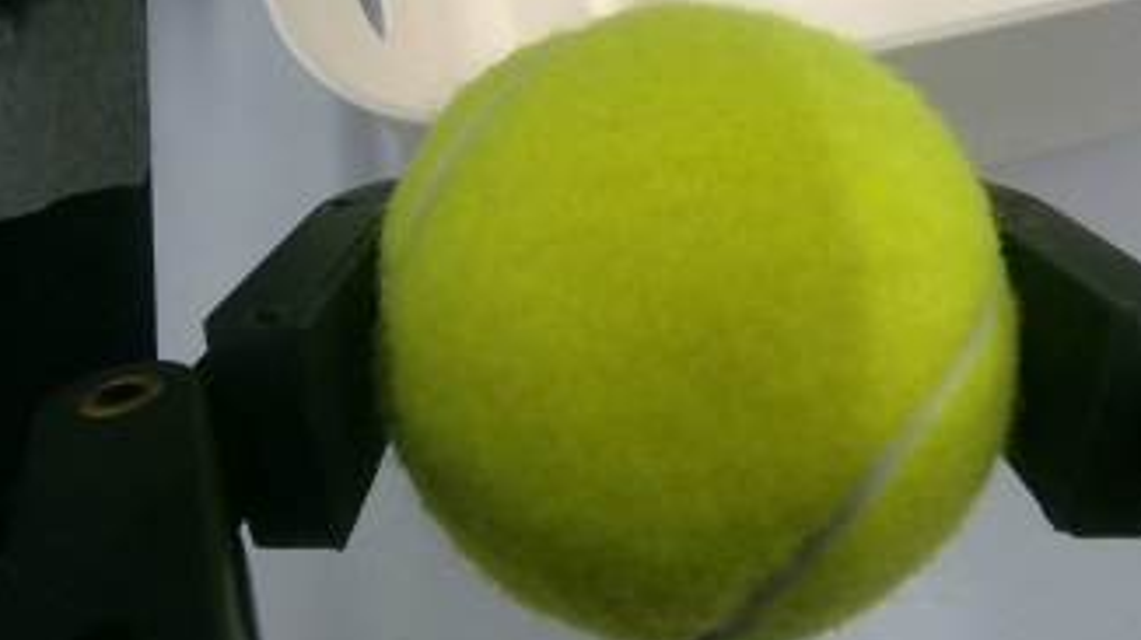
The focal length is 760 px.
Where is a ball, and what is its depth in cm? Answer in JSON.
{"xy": [694, 326], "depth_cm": 6.5}
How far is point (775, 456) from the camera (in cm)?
6.3
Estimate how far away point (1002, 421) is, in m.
0.07
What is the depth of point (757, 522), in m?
0.06
